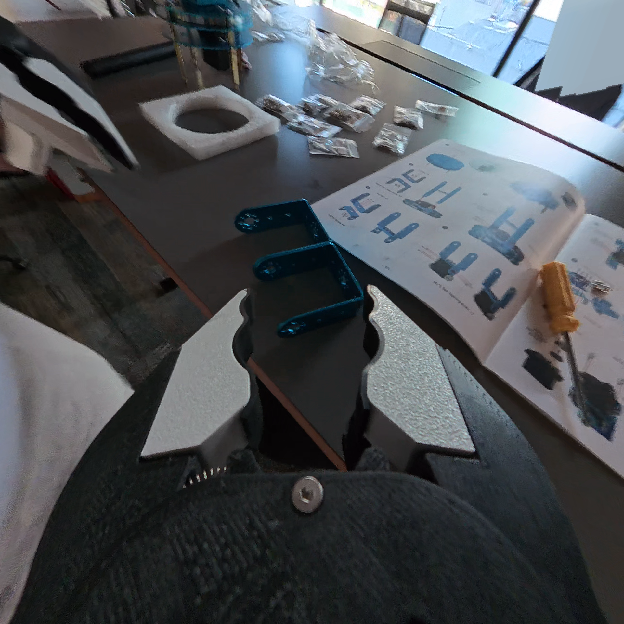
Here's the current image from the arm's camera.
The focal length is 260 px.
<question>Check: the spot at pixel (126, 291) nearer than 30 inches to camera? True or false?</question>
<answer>false</answer>
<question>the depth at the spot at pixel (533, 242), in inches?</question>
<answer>9.9 inches</answer>
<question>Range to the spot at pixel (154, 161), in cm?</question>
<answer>27.3 centimeters</answer>
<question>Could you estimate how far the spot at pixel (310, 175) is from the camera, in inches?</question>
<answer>11.6 inches</answer>
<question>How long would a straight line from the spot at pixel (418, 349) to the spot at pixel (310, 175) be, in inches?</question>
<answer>10.4 inches</answer>
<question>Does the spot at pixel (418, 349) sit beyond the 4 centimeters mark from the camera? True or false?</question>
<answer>true</answer>
